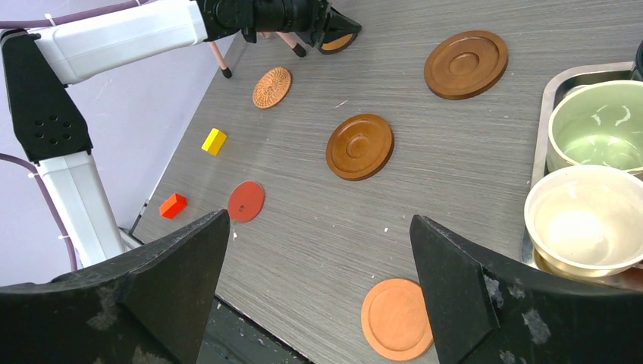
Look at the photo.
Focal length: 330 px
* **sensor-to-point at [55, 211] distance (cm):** 42
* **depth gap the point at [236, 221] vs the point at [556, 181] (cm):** 32
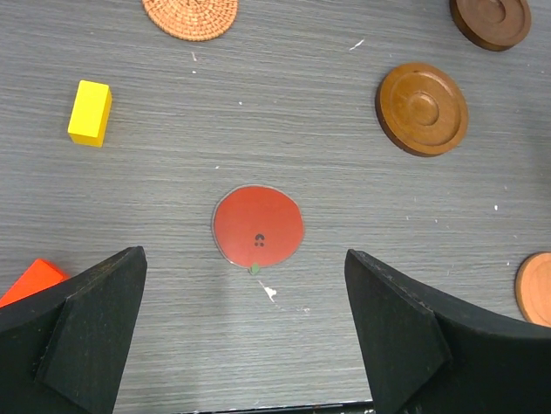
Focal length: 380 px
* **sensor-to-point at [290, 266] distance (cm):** 36
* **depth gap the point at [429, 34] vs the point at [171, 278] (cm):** 14
